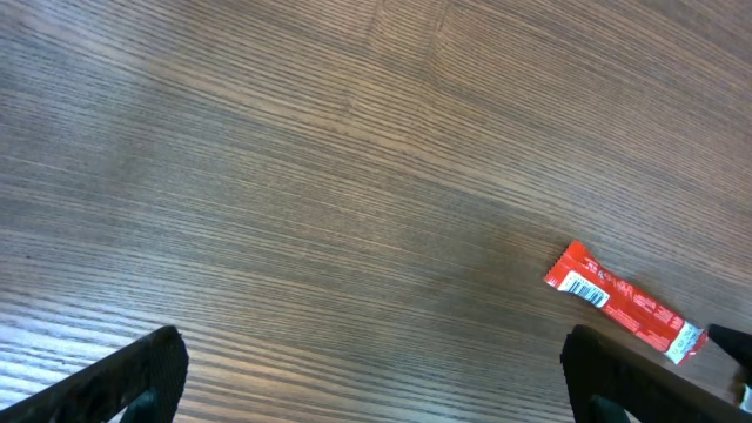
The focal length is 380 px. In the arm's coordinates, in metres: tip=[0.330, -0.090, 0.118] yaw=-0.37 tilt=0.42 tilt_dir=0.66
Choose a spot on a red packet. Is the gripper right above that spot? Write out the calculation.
Red packet: at (578, 276)
Going straight down, the gripper lands at: (324, 247)
Offset right in the picture: about 0.170 m
Offset up in the picture: about -0.024 m
Picture right, in the arm's axes = (cos(yaw), sin(yaw)) = (cos(-0.37), sin(-0.37)) = (0.932, -0.362)
Picture up, in the arm's axes = (-sin(yaw), cos(yaw)) = (0.362, 0.932)
Move = offset right * picture right + offset up * picture up = 0.170 * (0.932, -0.362) + (-0.024) * (0.362, 0.932) = (0.150, -0.084) m
Target = tip + move = (0.330, -0.090) + (0.150, -0.084) = (0.480, -0.174) m
Length of the move = sqrt(0.150^2 + (-0.084)^2) = 0.172 m
Lined up (within 0.02 m)? 0.172 >= 0.02, so no
